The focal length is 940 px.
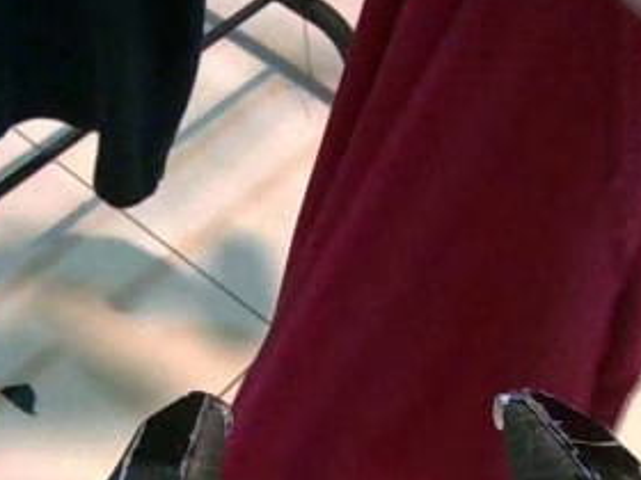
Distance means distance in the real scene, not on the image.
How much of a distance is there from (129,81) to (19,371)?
0.357 metres

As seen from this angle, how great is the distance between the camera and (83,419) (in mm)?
902

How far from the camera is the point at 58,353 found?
946 mm

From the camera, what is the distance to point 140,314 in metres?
0.983

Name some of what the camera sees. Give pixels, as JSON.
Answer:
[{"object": "hanging shirt", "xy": [461, 234]}]

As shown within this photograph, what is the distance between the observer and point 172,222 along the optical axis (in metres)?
1.070

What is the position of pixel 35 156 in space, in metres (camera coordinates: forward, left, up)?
(1.080, 0.328, 0.096)

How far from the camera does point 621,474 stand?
86 millimetres

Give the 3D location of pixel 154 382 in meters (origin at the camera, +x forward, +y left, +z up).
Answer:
(0.933, 0.167, -0.145)

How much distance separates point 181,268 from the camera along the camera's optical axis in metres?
1.027

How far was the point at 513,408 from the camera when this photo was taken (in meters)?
0.103

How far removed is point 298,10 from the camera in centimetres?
113.3
